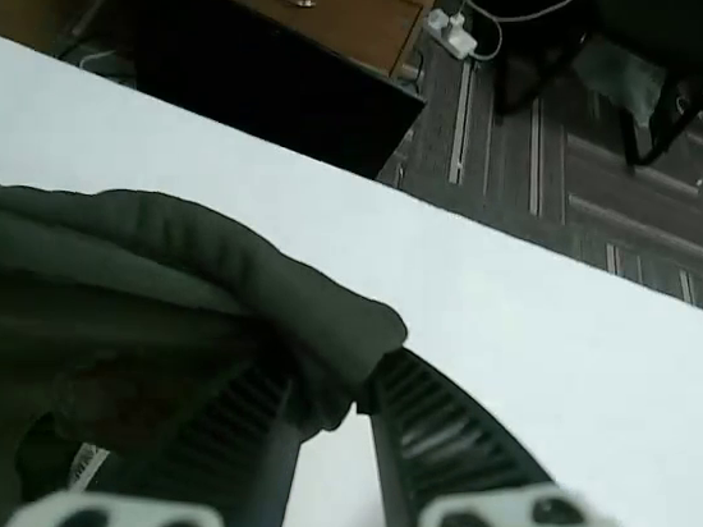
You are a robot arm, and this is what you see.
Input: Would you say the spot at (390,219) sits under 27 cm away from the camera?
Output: no
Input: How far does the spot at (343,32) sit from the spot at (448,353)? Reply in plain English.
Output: Just about 102.6 cm.
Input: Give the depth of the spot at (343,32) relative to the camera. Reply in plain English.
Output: Close to 124.7 cm.
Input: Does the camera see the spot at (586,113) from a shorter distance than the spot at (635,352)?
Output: no
